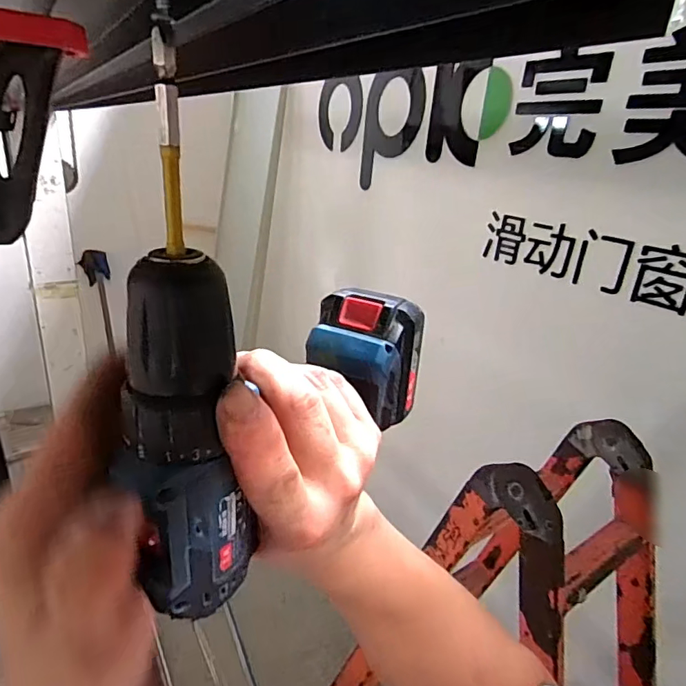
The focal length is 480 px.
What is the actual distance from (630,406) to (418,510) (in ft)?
3.341

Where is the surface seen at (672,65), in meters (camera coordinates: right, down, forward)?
(0.768, -0.646, 1.116)

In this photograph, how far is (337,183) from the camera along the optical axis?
232.2 cm

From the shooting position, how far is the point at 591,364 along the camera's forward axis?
138.3cm

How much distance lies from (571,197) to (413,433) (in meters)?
1.124

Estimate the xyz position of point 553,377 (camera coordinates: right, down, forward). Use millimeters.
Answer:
(664, 110, 1509)

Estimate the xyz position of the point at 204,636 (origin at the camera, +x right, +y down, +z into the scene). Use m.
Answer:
(-0.528, 1.121, 1.828)

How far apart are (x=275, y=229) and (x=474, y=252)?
4.837ft

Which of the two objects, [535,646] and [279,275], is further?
[279,275]

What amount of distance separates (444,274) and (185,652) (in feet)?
5.509

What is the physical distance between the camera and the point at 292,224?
2.672m

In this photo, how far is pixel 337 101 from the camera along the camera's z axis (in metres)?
2.195

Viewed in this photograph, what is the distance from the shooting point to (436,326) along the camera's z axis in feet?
6.275

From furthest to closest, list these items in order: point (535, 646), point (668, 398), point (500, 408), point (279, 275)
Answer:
point (279, 275)
point (500, 408)
point (668, 398)
point (535, 646)

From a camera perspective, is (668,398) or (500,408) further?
(500,408)

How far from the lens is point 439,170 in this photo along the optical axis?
5.740 ft

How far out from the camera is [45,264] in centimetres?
230.8

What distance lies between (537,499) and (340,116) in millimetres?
1986

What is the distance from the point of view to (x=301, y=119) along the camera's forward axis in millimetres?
2444

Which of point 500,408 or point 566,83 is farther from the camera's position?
point 500,408

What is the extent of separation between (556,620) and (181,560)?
2.304ft

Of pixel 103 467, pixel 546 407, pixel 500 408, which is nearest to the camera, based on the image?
pixel 103 467

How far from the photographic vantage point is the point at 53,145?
2.214m
